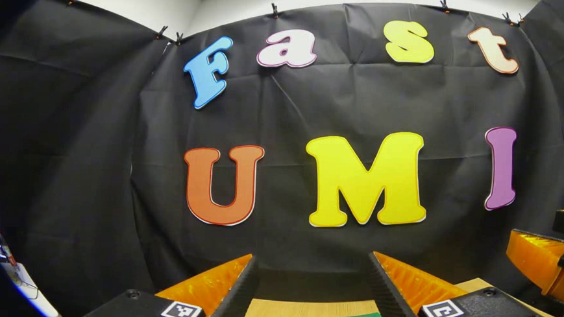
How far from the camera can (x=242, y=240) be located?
56.0 cm

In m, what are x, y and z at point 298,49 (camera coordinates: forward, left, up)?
(0.579, -0.039, 0.394)

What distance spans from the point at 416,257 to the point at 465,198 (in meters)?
0.250

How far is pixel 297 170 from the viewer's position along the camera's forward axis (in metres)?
0.545

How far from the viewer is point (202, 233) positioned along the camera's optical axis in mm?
588

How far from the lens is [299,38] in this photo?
0.581 meters

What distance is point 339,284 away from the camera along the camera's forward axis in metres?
0.486

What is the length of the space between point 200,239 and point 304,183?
39.8cm

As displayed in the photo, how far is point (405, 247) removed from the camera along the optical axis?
1.476 feet

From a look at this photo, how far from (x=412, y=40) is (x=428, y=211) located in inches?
24.81

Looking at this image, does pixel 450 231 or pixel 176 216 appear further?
pixel 176 216

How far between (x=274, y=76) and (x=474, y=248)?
3.085 feet

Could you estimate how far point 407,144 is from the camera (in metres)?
0.478

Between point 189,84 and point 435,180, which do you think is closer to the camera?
point 435,180

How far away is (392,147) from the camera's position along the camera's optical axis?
19.16 inches

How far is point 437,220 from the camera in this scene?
1.446ft

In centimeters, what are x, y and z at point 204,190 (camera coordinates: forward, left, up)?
(60.1, 24.1, -10.8)

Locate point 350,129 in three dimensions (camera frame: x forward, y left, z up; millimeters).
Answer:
(527, -180, 90)

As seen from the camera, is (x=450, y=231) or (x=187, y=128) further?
(x=187, y=128)

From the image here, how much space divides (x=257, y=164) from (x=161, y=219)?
1.418 feet

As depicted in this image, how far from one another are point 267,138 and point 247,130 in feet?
0.226
